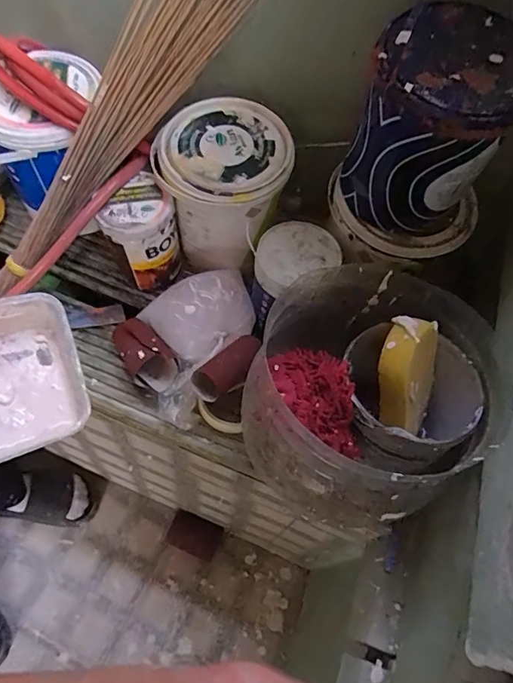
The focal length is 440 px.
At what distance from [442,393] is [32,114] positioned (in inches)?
24.14

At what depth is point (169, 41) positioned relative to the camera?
19.21 inches

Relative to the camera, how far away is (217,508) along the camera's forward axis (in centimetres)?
82.6

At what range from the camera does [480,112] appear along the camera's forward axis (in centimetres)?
37.6

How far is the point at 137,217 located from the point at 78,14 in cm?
33.5

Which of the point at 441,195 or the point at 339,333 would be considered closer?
the point at 441,195

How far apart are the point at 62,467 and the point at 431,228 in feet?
2.973

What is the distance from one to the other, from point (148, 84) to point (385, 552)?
639 mm

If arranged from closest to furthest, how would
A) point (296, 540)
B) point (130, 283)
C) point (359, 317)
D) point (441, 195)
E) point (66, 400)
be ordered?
point (66, 400) < point (441, 195) < point (359, 317) < point (130, 283) < point (296, 540)

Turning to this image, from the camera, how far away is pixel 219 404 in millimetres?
612

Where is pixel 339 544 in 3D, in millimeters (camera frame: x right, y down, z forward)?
(130, 319, 702)

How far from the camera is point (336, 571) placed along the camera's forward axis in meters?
0.957

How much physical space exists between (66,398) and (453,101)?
0.408 metres

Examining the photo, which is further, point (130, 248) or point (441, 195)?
point (130, 248)

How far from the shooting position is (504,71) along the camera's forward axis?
395mm

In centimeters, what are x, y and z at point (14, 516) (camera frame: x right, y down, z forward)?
(-52.7, 38.2, 95.1)

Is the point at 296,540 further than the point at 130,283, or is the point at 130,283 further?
the point at 296,540

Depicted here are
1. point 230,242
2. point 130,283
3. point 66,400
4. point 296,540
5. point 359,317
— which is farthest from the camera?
point 296,540

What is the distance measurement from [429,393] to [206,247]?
0.361 metres

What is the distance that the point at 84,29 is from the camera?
639 mm

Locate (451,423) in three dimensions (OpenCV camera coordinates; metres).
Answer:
(0.224, 0.094, 0.519)

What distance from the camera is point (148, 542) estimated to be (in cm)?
97.2

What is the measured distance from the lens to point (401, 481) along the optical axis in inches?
14.89
